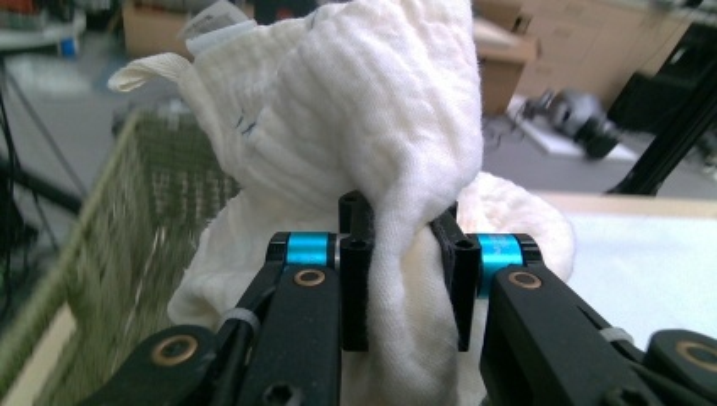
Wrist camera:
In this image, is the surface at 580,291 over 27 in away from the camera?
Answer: No
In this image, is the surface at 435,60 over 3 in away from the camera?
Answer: Yes
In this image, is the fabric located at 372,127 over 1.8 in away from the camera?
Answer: Yes
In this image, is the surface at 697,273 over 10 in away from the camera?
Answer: Yes
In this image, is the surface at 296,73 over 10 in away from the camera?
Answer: No
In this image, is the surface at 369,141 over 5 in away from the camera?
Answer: No
